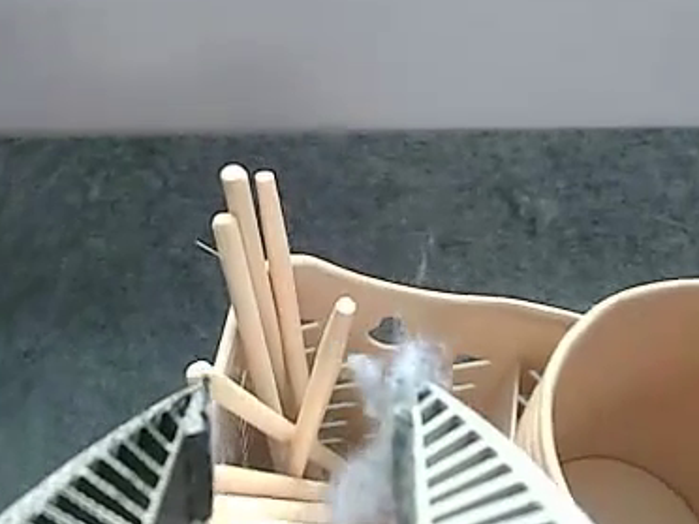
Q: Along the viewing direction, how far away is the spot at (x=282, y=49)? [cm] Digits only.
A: 40.3
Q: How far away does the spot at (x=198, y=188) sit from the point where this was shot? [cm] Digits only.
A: 41.4
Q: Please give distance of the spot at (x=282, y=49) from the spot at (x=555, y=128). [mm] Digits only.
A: 153
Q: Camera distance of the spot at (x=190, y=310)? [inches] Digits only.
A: 14.9
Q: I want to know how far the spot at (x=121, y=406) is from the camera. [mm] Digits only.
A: 350
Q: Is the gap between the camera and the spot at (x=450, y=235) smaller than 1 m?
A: Yes
